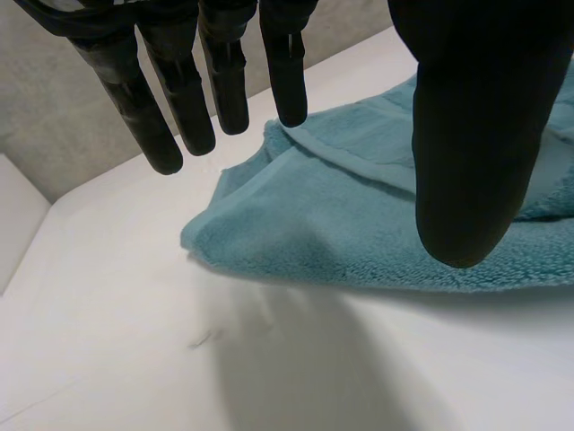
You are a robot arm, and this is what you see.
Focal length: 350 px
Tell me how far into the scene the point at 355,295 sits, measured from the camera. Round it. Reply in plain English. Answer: Roughly 23cm from the viewpoint.
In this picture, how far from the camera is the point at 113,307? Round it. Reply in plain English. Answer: Somewhere near 33cm.
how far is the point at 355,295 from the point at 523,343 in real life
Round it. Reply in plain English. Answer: Roughly 9cm.
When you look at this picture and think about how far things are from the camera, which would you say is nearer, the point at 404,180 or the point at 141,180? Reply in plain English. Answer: It's the point at 404,180.
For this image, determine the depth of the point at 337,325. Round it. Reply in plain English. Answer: I'd estimate 22cm.
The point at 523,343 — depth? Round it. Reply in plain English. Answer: The depth is 17cm.
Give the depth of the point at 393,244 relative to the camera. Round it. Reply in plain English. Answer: Maybe 22cm.
